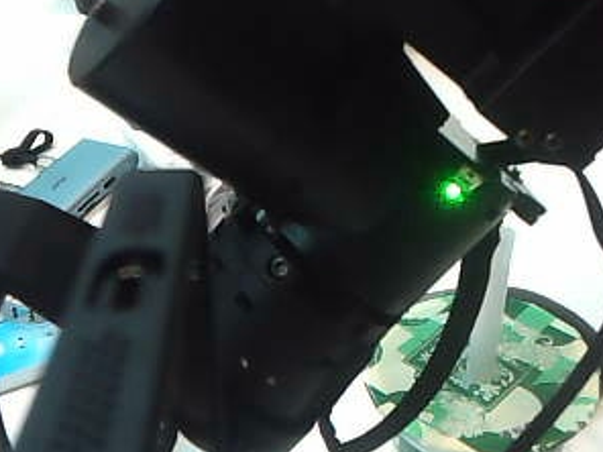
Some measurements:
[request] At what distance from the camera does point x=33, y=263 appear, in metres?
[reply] 0.244 m
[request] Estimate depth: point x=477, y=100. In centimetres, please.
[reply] 21.5 cm
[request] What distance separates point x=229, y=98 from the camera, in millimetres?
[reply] 195 mm
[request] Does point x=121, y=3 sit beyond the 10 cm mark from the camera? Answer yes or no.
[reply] yes
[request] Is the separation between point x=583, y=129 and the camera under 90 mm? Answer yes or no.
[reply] no
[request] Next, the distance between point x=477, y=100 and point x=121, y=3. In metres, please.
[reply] 0.083 m
